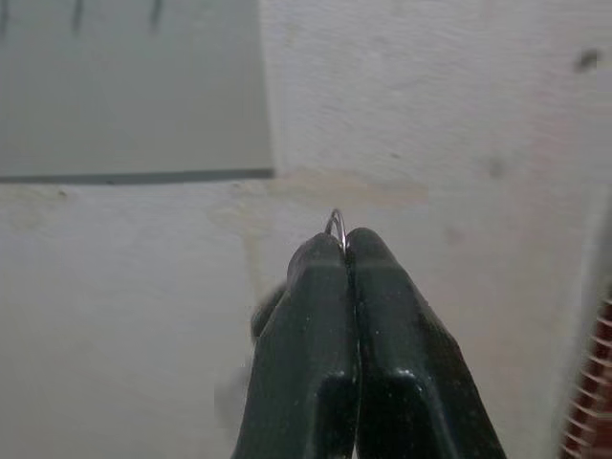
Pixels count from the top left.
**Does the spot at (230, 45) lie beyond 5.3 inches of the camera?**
yes

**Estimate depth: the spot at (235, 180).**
13.0 inches

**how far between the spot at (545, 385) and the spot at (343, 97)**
13.1 inches

